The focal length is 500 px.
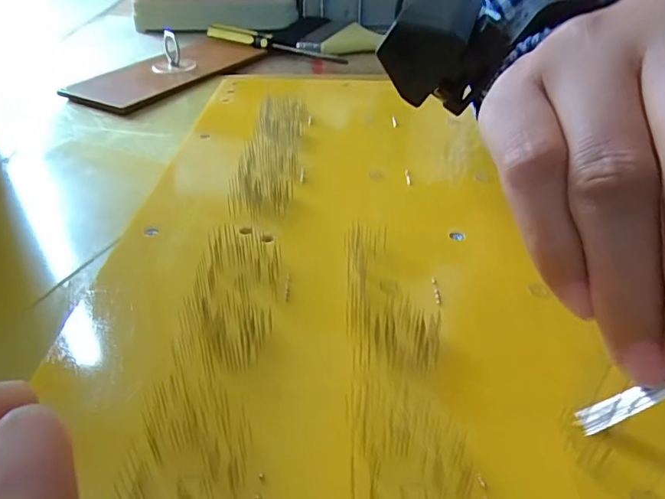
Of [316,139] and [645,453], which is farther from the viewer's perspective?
[316,139]

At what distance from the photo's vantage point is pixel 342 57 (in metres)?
0.51

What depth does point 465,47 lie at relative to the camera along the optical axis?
0.21 metres

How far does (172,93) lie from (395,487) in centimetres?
38.9

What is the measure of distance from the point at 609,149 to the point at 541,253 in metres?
0.03

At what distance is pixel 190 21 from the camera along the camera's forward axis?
22.65 inches

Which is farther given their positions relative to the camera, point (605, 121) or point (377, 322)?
point (377, 322)

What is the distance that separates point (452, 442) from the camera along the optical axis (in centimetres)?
11.6

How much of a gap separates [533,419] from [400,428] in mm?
32

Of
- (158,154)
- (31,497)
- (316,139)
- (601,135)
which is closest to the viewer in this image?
(31,497)

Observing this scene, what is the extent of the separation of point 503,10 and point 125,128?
0.886ft

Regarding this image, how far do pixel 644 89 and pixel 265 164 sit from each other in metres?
0.16

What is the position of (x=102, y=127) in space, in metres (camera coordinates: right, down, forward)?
(-0.175, -0.093, 0.374)

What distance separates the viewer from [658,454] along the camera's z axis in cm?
11.7

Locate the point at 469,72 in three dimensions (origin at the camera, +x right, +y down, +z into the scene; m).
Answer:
(0.057, -0.074, 0.213)

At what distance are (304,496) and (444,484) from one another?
0.100 ft

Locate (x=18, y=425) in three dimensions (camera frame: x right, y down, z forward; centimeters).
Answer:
(-4.5, 2.5, 7.0)

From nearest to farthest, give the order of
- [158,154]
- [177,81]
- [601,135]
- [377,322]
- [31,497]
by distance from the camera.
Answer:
[31,497], [601,135], [377,322], [158,154], [177,81]

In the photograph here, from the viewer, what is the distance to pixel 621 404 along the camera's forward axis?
120 mm

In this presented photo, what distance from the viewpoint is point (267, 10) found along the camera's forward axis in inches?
22.38

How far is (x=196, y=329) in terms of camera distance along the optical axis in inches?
5.56

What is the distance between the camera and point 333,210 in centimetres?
20.7
